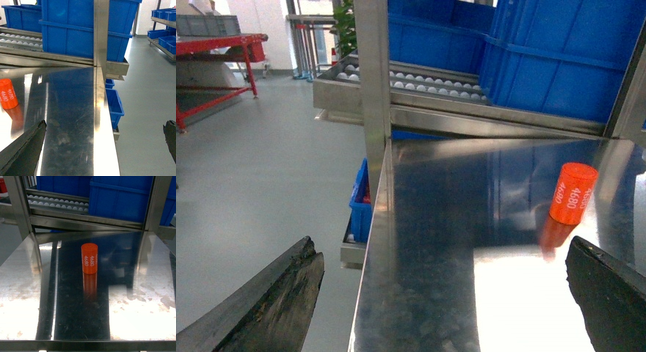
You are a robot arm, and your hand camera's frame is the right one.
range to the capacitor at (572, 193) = 41.8cm.
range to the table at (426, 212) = 47.4cm.
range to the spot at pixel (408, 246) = 40.4cm.
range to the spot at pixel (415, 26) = 111.6cm.
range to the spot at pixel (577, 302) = 9.8cm.
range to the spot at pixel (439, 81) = 109.4cm.
